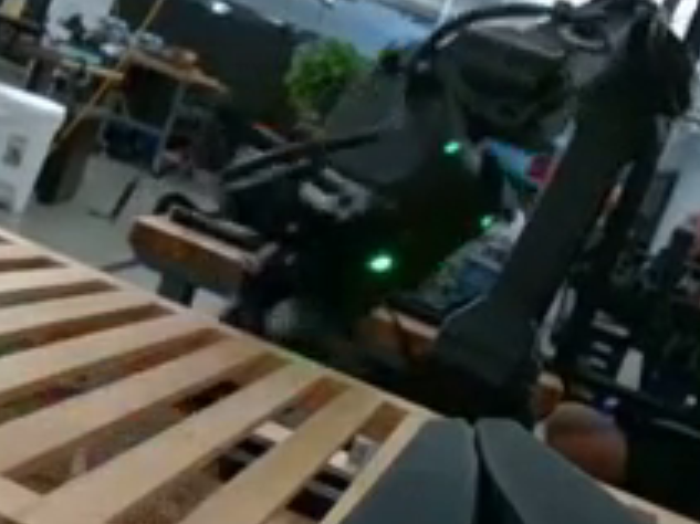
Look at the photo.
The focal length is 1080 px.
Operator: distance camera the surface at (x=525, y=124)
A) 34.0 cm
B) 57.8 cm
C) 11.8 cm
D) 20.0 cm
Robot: B)
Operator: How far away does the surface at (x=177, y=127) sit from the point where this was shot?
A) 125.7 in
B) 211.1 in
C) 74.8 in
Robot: B)
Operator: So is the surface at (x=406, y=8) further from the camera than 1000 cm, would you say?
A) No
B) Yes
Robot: A)
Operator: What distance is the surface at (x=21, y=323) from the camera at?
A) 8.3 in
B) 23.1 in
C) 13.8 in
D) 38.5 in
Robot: C)
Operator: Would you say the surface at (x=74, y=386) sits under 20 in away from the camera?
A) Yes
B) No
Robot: A)
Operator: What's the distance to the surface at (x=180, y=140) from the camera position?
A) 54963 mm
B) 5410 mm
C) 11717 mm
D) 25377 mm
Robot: B)
